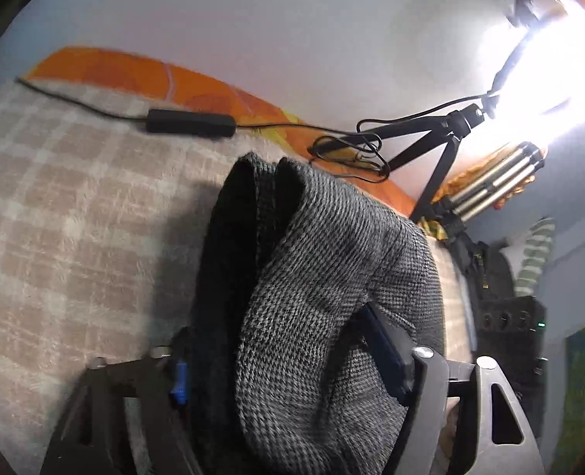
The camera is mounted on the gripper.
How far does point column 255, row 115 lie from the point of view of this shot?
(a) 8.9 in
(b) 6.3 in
a
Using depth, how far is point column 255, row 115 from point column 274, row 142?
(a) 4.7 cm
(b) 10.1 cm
a
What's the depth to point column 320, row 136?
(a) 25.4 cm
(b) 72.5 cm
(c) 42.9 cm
a
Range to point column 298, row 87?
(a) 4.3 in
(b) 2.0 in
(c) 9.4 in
c
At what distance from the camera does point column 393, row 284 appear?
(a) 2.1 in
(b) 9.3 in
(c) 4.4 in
c
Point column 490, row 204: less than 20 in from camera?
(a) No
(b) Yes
b
